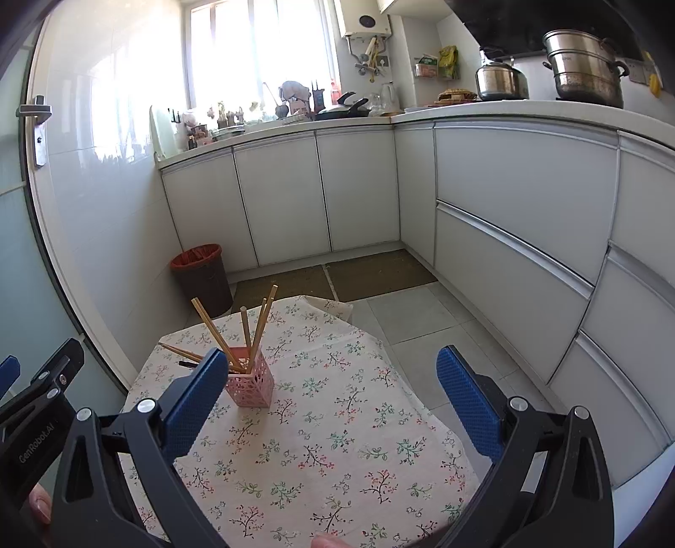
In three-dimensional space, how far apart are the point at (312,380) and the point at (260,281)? Approximately 98 cm
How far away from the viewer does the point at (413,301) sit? Approximately 108 cm
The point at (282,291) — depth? Approximately 128 cm
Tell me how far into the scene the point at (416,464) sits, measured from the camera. Approximately 30 cm
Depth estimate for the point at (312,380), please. Approximately 48 cm
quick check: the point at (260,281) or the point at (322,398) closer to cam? The point at (322,398)
